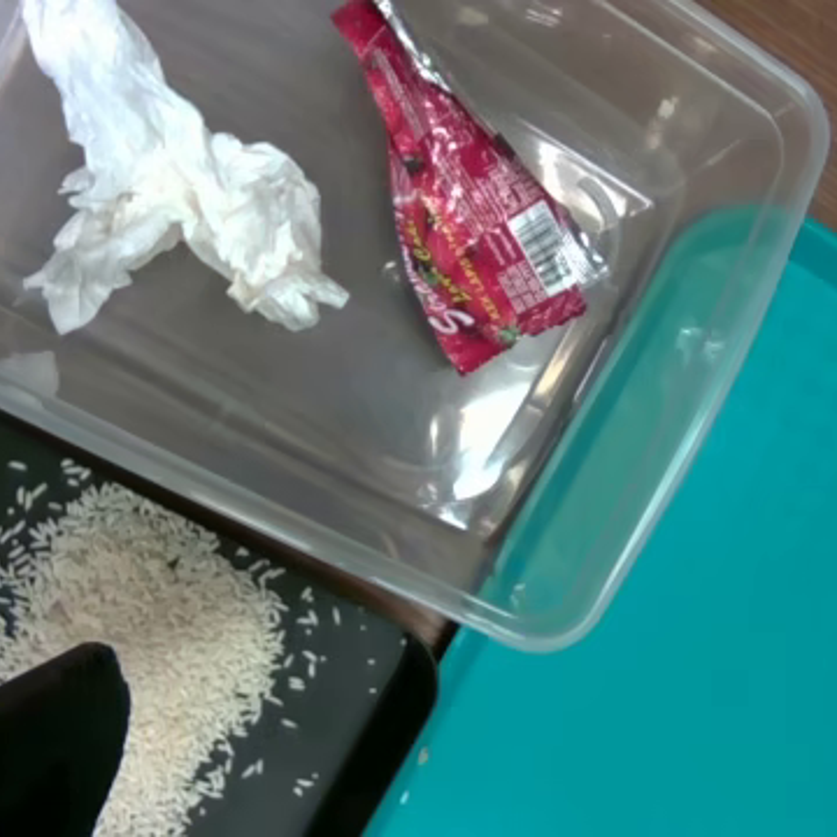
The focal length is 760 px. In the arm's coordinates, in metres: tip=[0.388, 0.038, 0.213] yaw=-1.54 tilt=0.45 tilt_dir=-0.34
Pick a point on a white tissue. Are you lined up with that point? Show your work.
White tissue: pixel (175, 182)
Spot straight below the gripper: (396, 482)
Gap right in the picture ≈ -0.074 m
Gap up in the picture ≈ 0.104 m
Picture right, in the arm's axes = (cos(yaw), sin(yaw)) = (cos(-1.54), sin(-1.54)) = (0.031, -1.000)
Picture up, in the arm's axes = (-sin(yaw), cos(yaw)) = (1.000, 0.031)
Move = gap right × picture right + gap up × picture up = -0.074 × (0.031, -1.000) + 0.104 × (1.000, 0.031) = (0.102, 0.077) m
New position = tip + move = (0.388, 0.038) + (0.102, 0.077) = (0.490, 0.115) m
Length of the move = √(0.102² + 0.077²) = 0.128 m
Lined up (within 0.02 m)? 0.128 ≥ 0.02, so no
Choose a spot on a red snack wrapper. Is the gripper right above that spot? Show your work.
Red snack wrapper: pixel (501, 263)
Spot straight below the gripper: (396, 482)
Gap right in the picture ≈ 0.038 m
Gap up in the picture ≈ 0.086 m
Picture right, in the arm's axes = (cos(yaw), sin(yaw)) = (cos(-1.54), sin(-1.54)) = (0.031, -1.000)
Picture up, in the arm's axes = (-sin(yaw), cos(yaw)) = (1.000, 0.031)
Move = gap right × picture right + gap up × picture up = 0.038 × (0.031, -1.000) + 0.086 × (1.000, 0.031) = (0.087, -0.035) m
New position = tip + move = (0.388, 0.038) + (0.087, -0.035) = (0.475, 0.003) m
Length of the move = √(0.087² + (-0.035)²) = 0.094 m
Lined up (within 0.02 m)? 0.094 ≥ 0.02, so no
